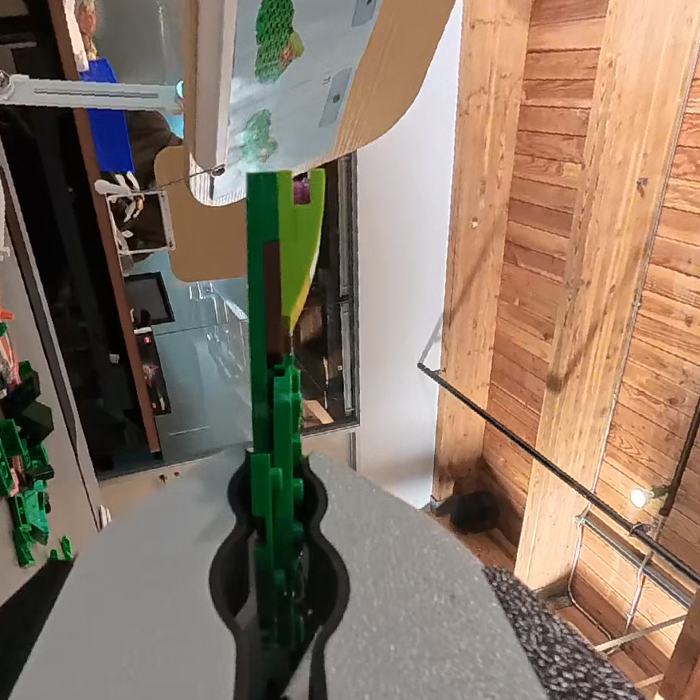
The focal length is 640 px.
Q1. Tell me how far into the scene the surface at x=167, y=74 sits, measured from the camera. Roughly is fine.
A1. ~3.8 m

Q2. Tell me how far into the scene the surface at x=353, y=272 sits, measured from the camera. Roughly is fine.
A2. ~4.5 m

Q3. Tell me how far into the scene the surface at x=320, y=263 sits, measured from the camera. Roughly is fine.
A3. ~4.5 m

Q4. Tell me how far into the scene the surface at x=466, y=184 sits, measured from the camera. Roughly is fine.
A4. ~4.5 m

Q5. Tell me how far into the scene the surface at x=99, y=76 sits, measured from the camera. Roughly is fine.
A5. ~1.9 m

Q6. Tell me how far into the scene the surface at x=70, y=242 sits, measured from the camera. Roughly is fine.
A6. ~1.7 m

